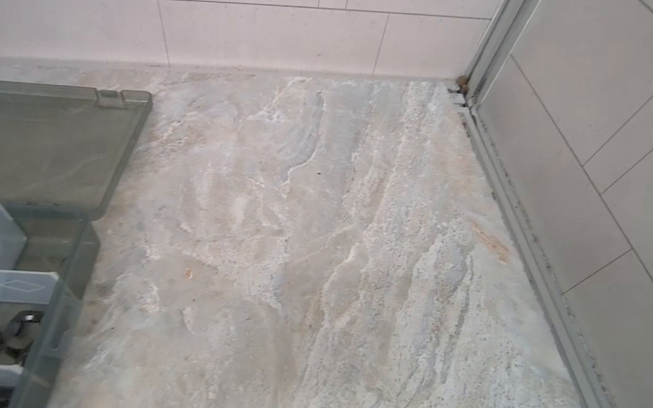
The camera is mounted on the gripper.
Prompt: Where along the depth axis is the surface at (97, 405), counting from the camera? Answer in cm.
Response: Roughly 25.5cm from the viewpoint.

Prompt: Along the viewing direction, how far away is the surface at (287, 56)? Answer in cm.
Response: Roughly 55.6cm.

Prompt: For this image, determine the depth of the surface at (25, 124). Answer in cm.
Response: Around 40.8cm.

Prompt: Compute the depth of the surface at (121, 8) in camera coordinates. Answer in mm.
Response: The camera is 476mm from the surface at (121, 8).

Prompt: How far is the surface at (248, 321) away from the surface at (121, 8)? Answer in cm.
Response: Looks like 43.5cm.

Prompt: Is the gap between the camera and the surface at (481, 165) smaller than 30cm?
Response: nope

